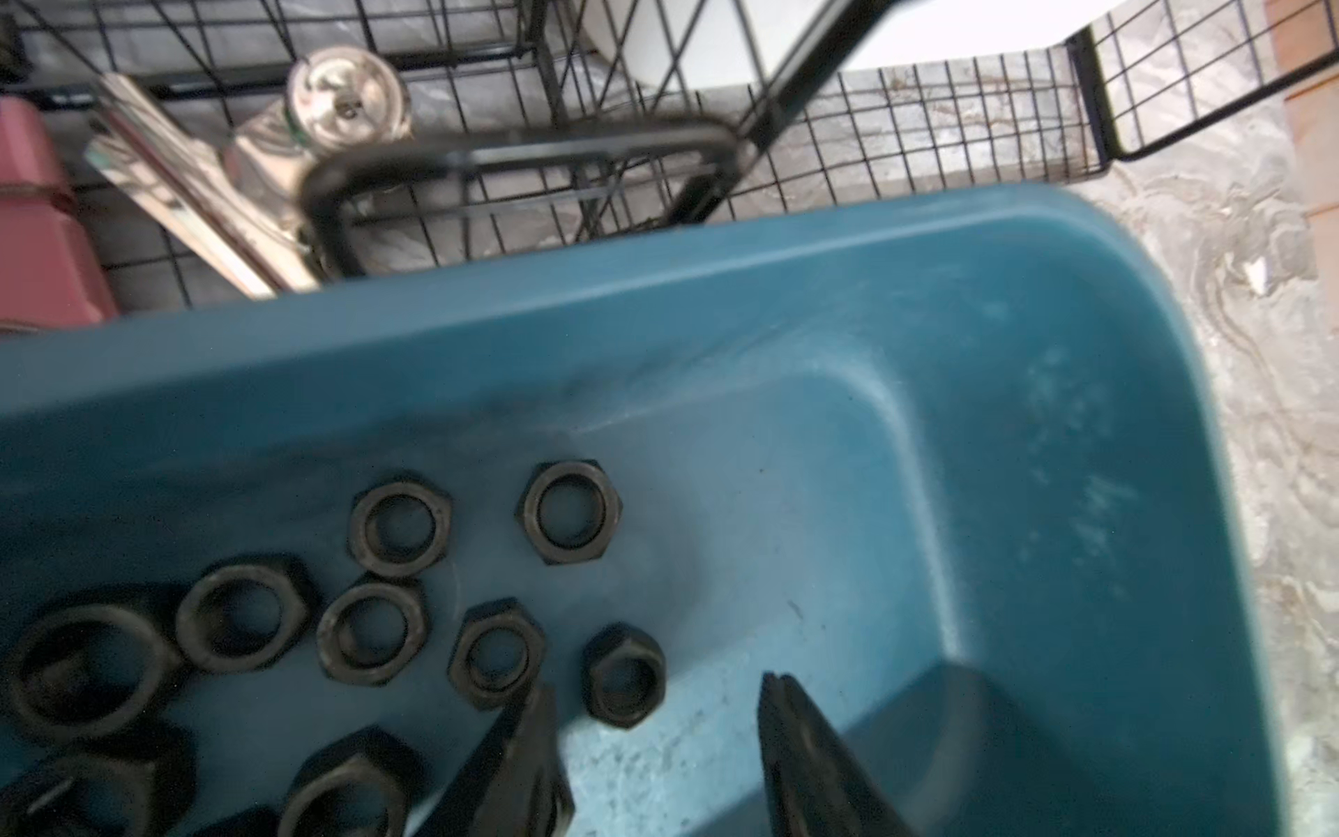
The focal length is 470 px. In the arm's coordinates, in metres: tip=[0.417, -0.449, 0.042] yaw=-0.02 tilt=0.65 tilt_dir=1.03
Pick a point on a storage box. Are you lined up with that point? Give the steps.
Storage box: pixel (1016, 406)
Going straight down, the gripper lands at: (636, 665)
Error right in the picture ≈ 0.079 m
Error up in the picture ≈ 0.056 m
Picture right, in the arm's axes = (cos(yaw), sin(yaw)) = (cos(-0.02), sin(-0.02)) = (1.000, -0.020)
Picture up, in the arm's axes = (-sin(yaw), cos(yaw)) = (0.020, 1.000)
Move = error right × picture right + error up × picture up = 0.079 × (1.000, -0.020) + 0.056 × (0.020, 1.000) = (0.080, 0.054) m
Goal = tip + move = (0.417, -0.449) + (0.080, 0.054) = (0.497, -0.395) m
Length of the move = √(0.080² + 0.054²) = 0.097 m
Lined up (within 0.02 m)? 0.097 ≥ 0.02, so no
